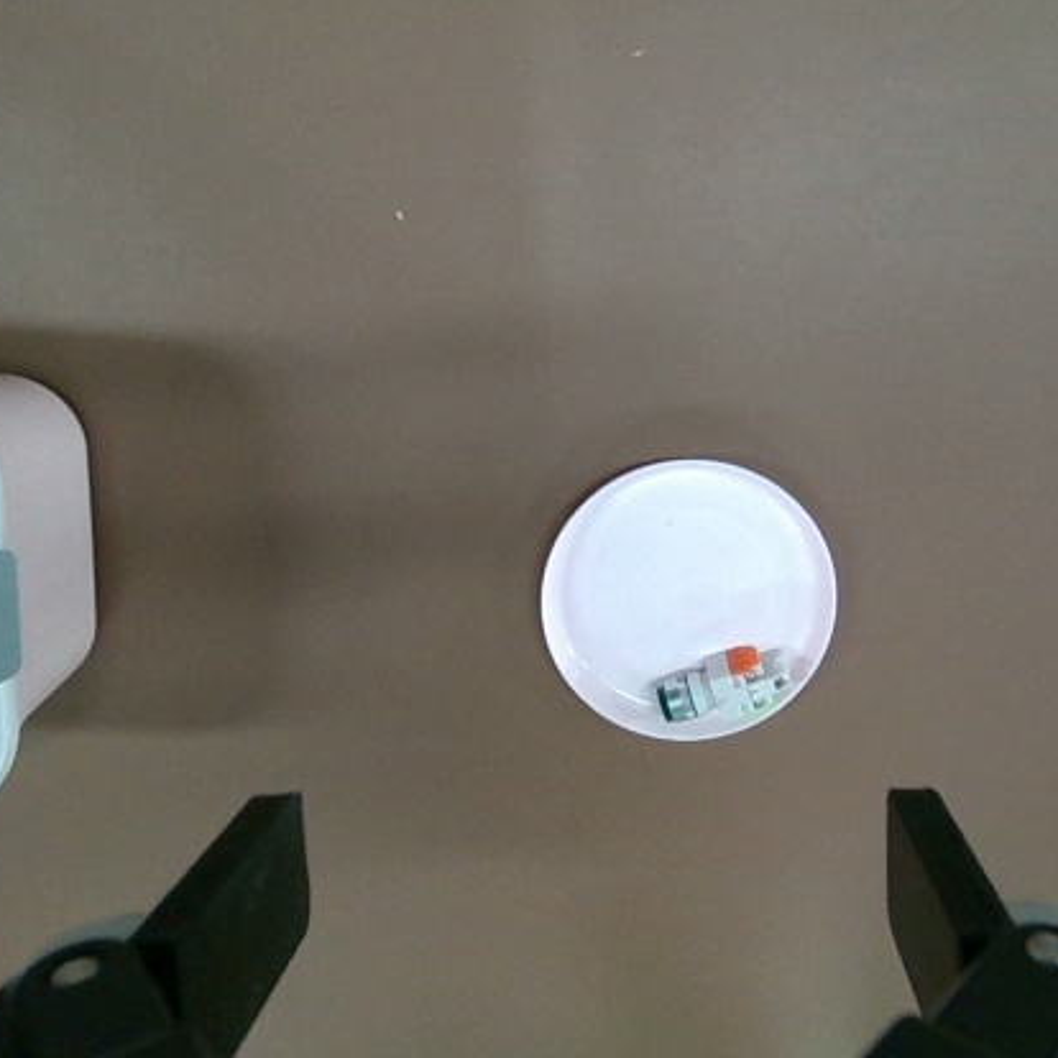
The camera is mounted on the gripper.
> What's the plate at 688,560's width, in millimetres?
184 mm.
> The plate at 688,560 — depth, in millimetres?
628 mm.
